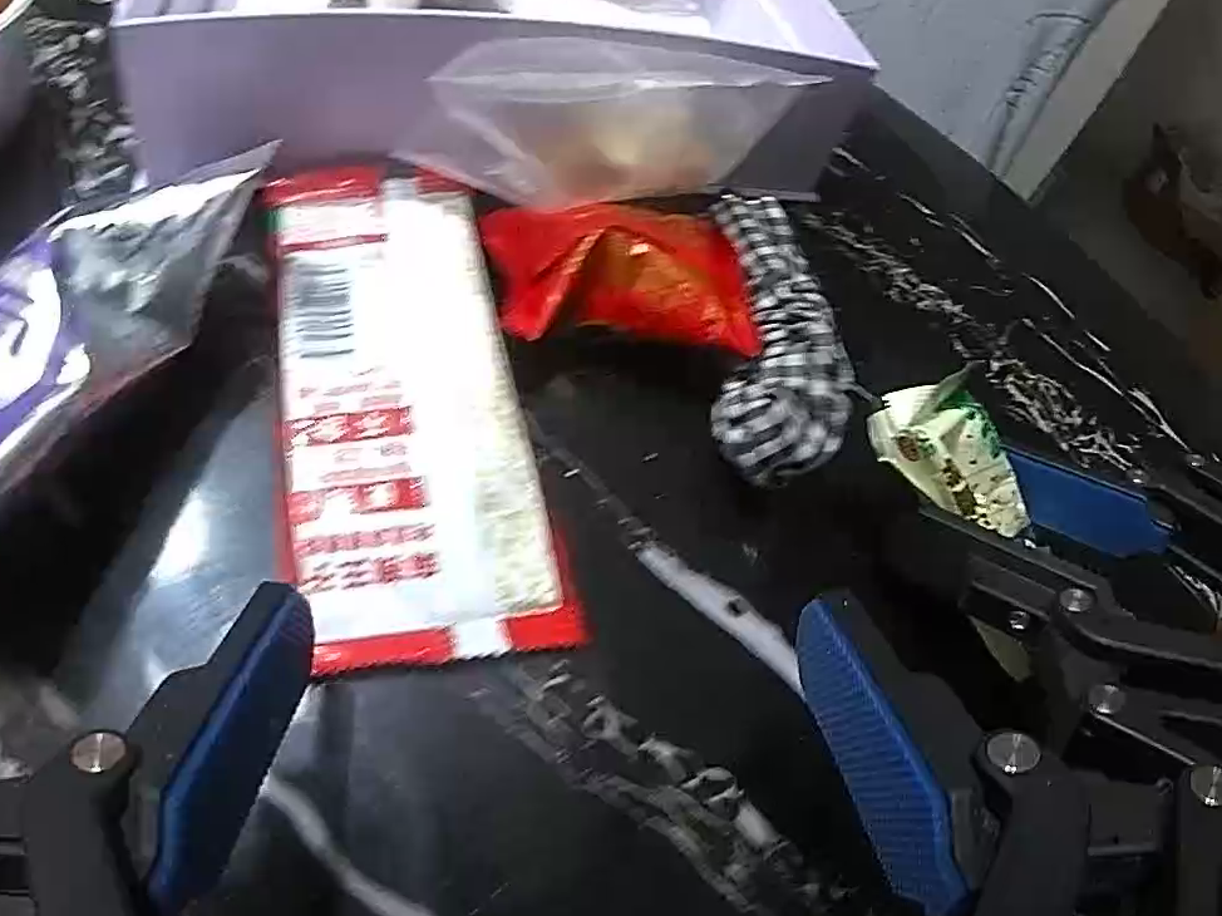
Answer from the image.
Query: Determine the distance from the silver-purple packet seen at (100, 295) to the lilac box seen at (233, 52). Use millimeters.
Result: 74 millimeters.
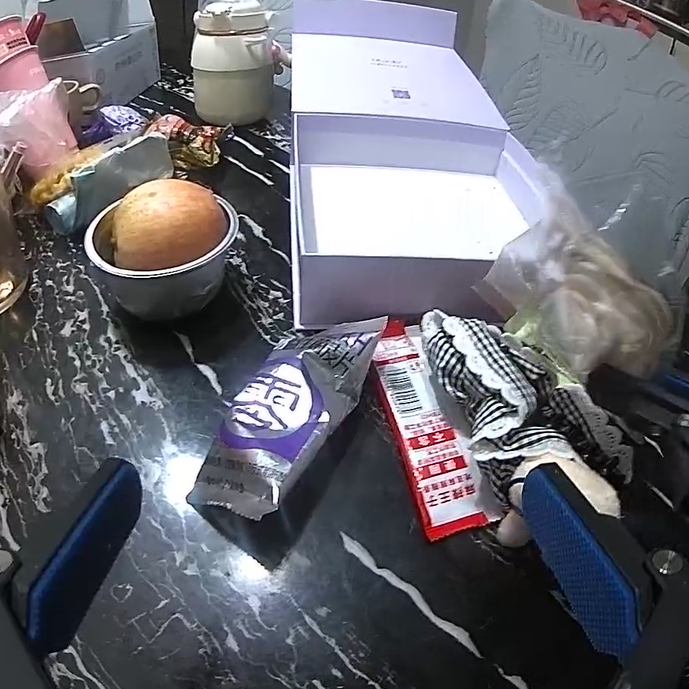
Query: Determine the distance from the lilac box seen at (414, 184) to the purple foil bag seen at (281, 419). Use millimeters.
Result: 303 millimeters.
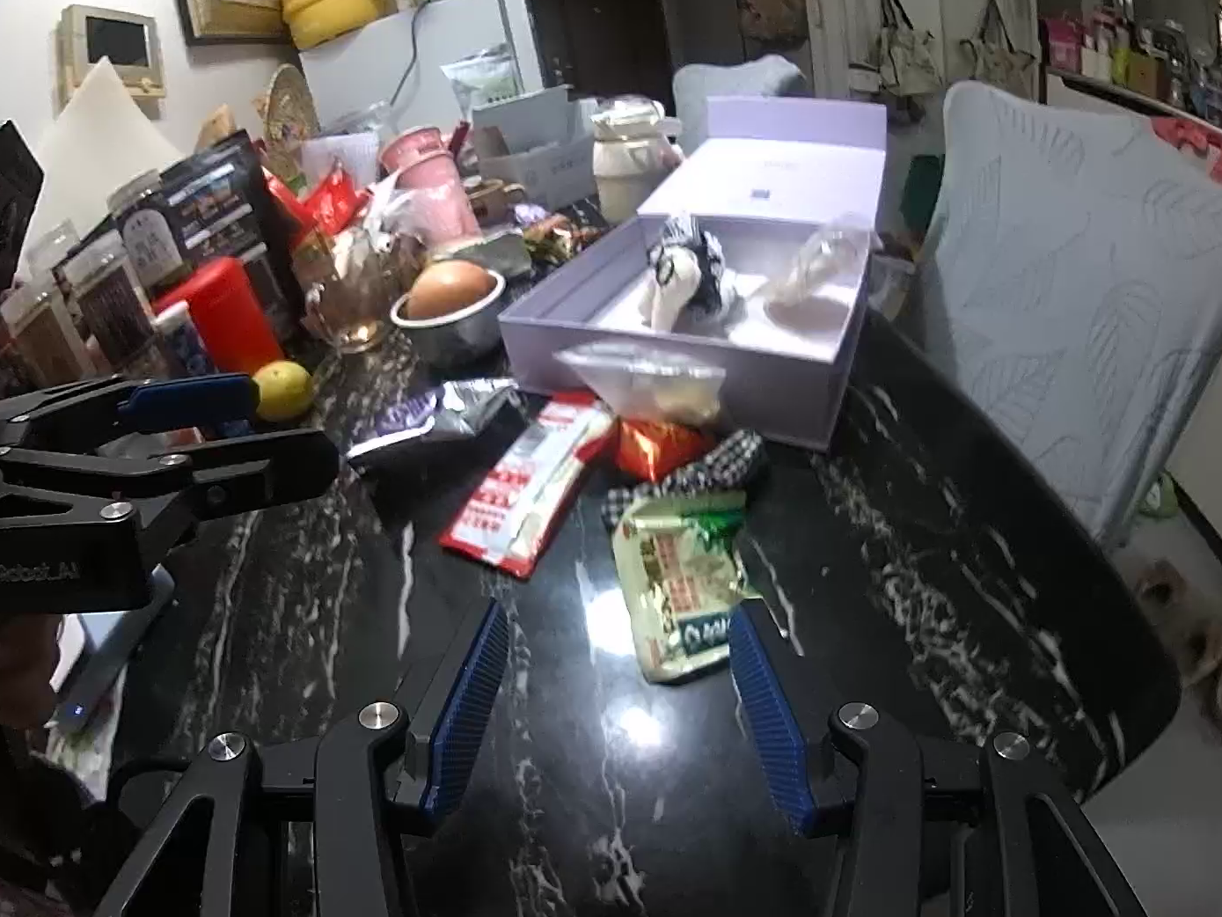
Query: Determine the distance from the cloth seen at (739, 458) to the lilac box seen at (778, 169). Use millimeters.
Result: 394 millimeters.
